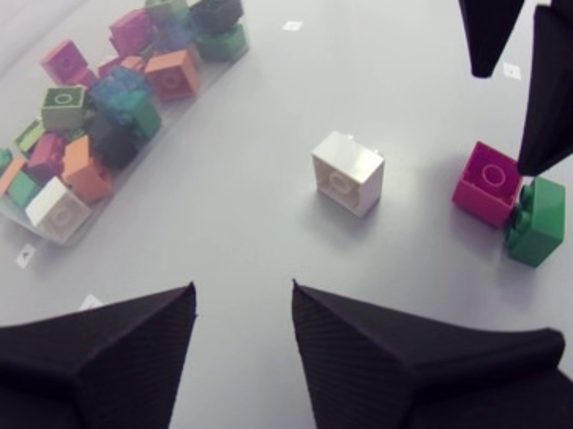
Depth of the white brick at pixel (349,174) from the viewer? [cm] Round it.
16 centimeters.
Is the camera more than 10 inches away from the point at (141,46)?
No.
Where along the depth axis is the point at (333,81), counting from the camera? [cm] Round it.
25 centimeters.
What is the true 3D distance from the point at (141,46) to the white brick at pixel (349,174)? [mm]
145 millimeters.
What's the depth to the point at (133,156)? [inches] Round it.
9 inches.
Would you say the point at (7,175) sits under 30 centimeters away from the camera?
Yes.
